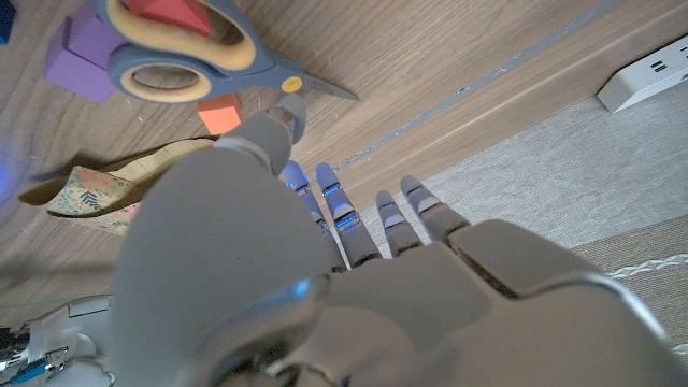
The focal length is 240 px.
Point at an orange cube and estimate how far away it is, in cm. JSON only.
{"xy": [218, 113], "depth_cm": 19.4}
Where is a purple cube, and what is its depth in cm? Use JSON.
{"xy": [81, 70], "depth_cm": 13.6}
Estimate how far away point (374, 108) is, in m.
0.29
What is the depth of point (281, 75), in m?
0.18
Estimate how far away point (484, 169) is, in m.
0.53
